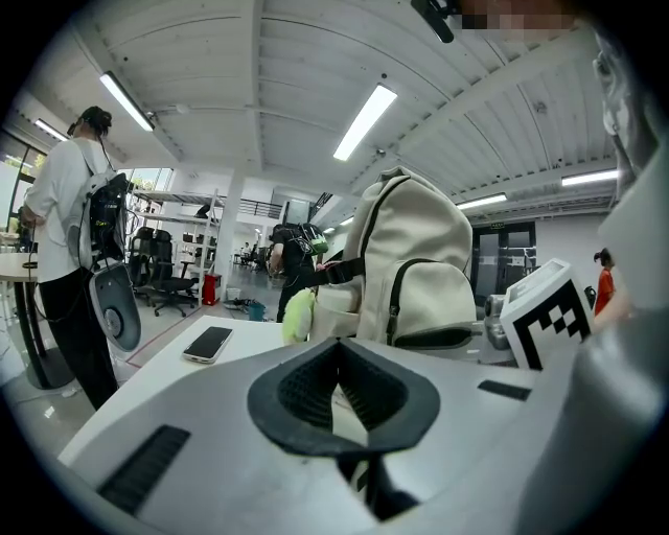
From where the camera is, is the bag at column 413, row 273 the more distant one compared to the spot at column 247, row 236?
no
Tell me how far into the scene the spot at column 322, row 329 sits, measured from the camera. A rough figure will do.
0.2m
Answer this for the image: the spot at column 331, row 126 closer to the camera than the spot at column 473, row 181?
yes
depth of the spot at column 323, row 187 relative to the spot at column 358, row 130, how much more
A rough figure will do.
1.9m
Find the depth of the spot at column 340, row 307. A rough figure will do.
0.2m
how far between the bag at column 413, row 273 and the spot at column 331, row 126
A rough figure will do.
2.5m
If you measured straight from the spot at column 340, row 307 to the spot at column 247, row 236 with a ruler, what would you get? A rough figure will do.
5.4m
